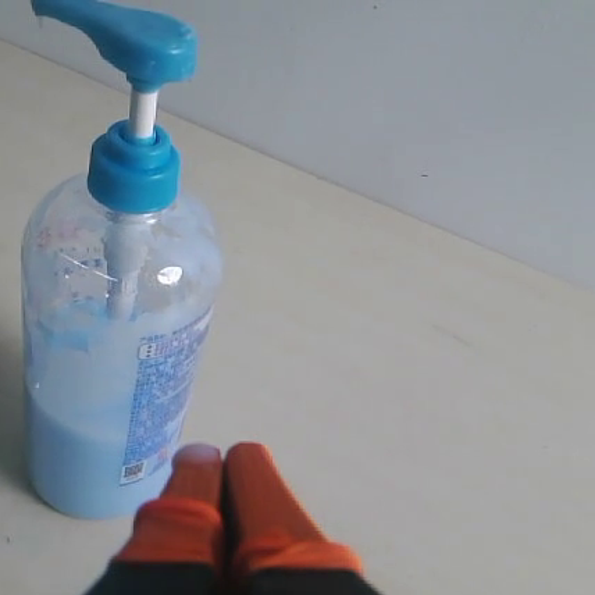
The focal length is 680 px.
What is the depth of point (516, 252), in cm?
61.4
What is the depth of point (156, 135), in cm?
25.3
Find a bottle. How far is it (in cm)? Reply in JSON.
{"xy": [123, 264], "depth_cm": 26.5}
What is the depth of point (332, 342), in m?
0.506
